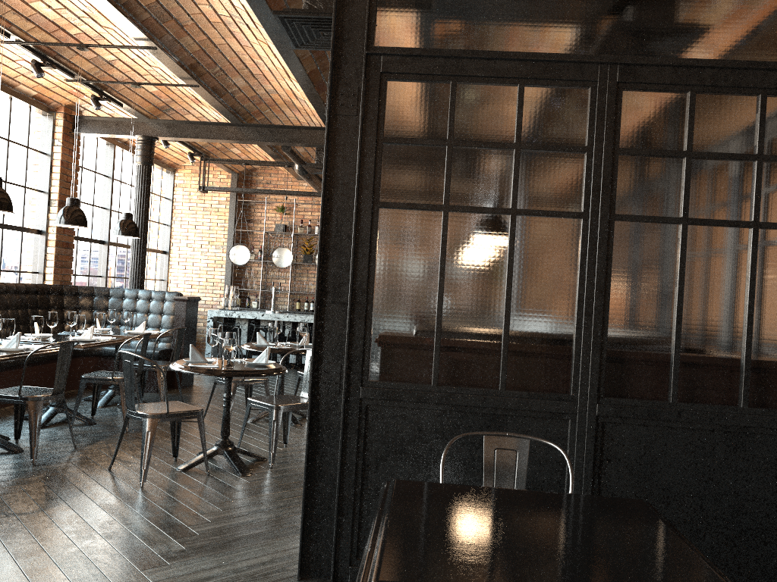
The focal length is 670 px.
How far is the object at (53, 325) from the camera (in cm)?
597.7
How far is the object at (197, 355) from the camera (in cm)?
496.7
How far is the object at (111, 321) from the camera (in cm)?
708.7
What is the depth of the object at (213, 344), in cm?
515.6
